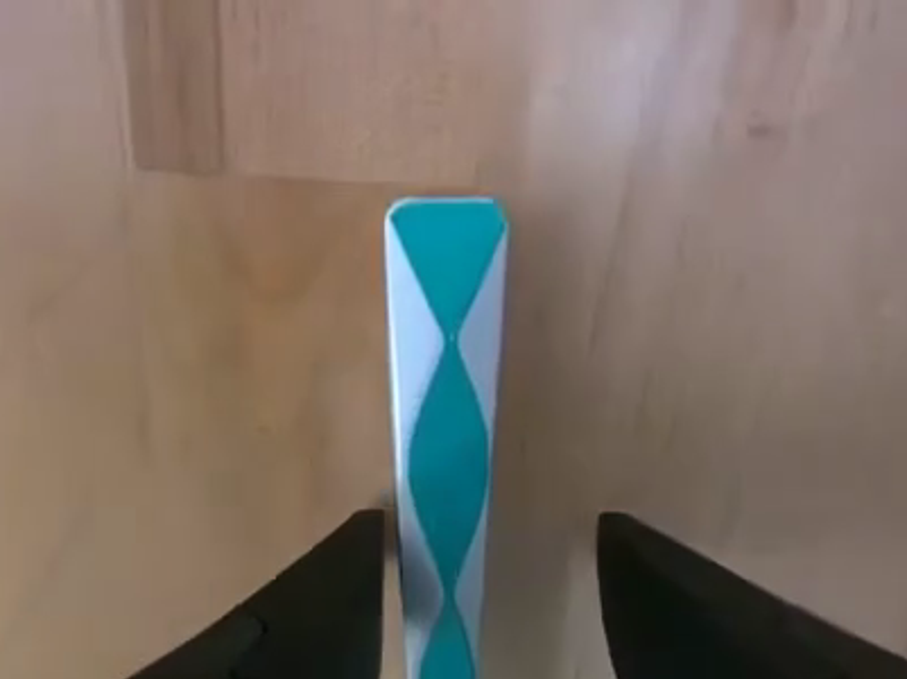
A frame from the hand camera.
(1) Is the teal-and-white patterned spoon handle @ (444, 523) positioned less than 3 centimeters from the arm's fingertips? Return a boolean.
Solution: True
